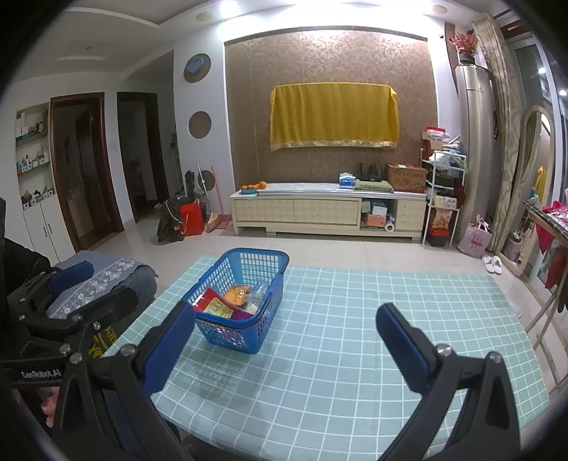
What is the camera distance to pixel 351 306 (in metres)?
0.53

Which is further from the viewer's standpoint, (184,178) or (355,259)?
(184,178)

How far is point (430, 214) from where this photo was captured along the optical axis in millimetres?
1519

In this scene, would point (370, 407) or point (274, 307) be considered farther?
point (274, 307)

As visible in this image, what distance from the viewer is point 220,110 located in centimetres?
183.3

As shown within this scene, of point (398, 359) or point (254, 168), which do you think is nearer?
point (398, 359)

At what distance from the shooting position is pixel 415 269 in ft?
4.37

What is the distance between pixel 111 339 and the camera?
1.812ft

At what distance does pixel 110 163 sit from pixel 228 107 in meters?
1.80

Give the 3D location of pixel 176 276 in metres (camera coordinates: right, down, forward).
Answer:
(-0.811, 0.266, 1.467)

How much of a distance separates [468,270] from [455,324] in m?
1.27

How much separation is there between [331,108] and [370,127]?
0.38 meters

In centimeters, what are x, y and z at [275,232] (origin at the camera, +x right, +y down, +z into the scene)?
(-8.8, -7.5, 194.4)

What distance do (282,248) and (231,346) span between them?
133.9 cm

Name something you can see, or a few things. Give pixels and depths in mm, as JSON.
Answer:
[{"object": "teal checked cloth", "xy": [355, 355], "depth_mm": 396}, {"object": "blue plastic basket", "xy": [265, 310], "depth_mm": 384}]

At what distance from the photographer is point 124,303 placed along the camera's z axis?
0.335ft

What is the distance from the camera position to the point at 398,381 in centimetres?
31.7

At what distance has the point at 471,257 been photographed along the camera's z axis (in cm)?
134.0
